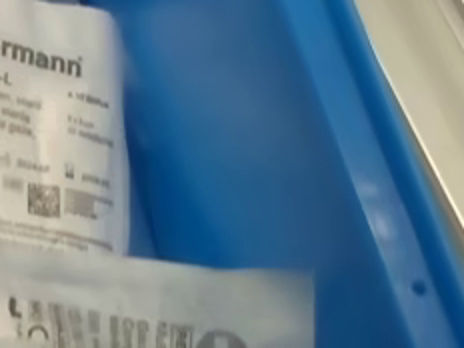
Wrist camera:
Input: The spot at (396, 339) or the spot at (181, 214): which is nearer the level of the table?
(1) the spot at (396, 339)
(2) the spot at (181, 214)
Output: 2
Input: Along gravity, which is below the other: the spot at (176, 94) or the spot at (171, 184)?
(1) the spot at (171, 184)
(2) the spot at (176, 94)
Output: 1
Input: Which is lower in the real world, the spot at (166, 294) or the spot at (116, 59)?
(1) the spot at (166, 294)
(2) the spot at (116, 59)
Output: 2
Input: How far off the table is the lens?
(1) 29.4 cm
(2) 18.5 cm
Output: 1
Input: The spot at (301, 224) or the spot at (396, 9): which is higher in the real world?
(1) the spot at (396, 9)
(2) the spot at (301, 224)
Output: 2
